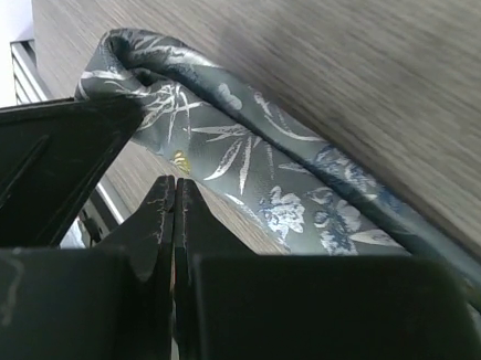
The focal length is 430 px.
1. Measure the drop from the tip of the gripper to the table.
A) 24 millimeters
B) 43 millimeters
B
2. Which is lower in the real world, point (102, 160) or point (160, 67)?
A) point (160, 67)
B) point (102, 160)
A
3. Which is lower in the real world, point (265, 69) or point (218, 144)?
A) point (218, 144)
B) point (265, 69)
B
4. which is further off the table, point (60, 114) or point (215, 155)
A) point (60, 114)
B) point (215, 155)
A
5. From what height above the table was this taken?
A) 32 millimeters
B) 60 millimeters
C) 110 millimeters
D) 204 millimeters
C
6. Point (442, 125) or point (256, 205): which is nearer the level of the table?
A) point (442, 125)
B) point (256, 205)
A
